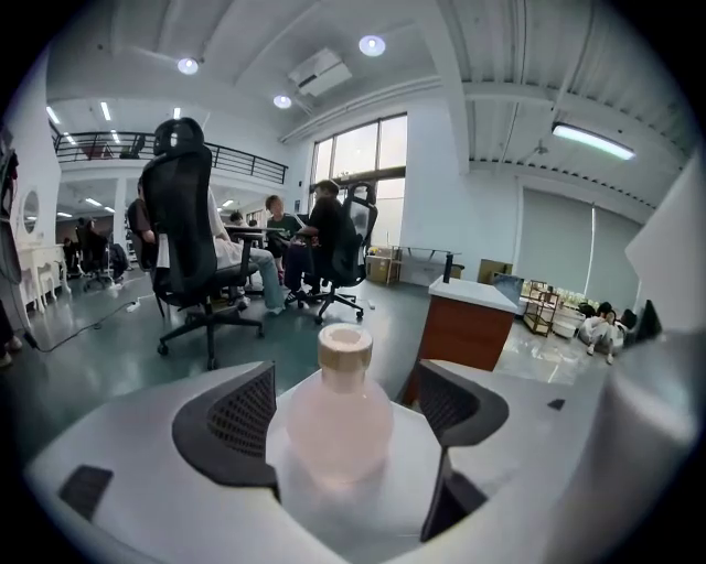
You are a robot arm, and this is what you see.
Point (x=387, y=291) sits 2.6 meters from the camera.
Seen from the camera, point (x=239, y=173) lies at a depth of 4.0 meters.
The distance from the camera to point (x=506, y=282) is 2.0 meters.
In this image, the depth of point (x=337, y=150) is roughly 4.5 meters.
The estimated depth of point (x=479, y=187) from the camera is 2.5 meters.
